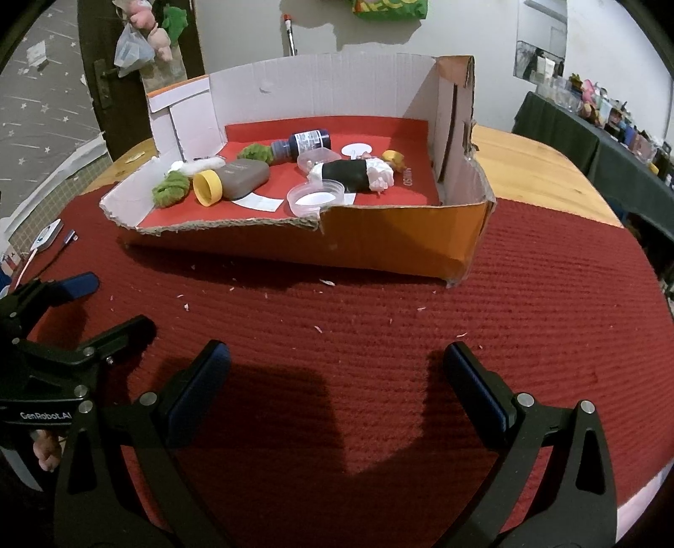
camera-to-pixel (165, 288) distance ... 143 millimeters
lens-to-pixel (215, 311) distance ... 131 millimeters
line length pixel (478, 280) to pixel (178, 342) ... 169 millimeters
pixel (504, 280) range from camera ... 127 millimeters
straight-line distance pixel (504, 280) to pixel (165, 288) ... 210 millimeters
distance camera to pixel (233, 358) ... 112 millimeters
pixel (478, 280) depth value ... 129 millimeters
